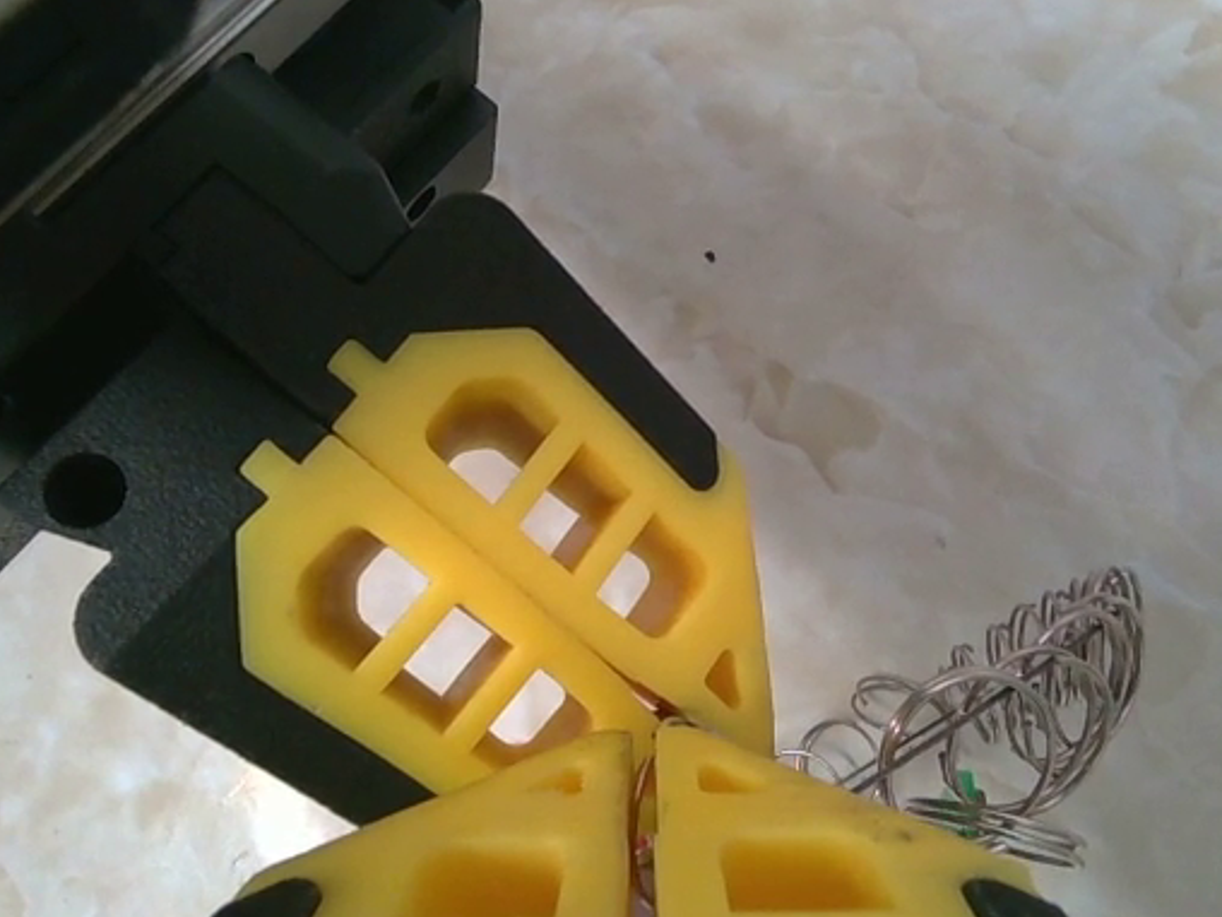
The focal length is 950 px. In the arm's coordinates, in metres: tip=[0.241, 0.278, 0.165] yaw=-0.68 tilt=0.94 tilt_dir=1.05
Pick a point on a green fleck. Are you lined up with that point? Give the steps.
Green fleck: at (965, 788)
Where the gripper would land if lowered straight down: (774, 851)
Gap right in the picture: about 0.046 m
Gap up in the picture: about 0.013 m
Picture right, in the arm's axes = (cos(yaw), sin(yaw)) = (cos(-0.68), sin(-0.68)) = (0.778, -0.629)
Picture up, in the arm's axes = (-sin(yaw), cos(yaw)) = (0.629, 0.778)
Move = gap right * picture right + gap up * picture up = 0.046 * (0.778, -0.629) + 0.013 * (0.629, 0.778) = (0.044, -0.019) m
New position = tip + move = (0.241, 0.278) + (0.044, -0.019) = (0.285, 0.259) m
Length of the move = sqrt(0.044^2 + (-0.019)^2) = 0.048 m
Lined up (within 0.02 m)? 0.048 >= 0.02, so no
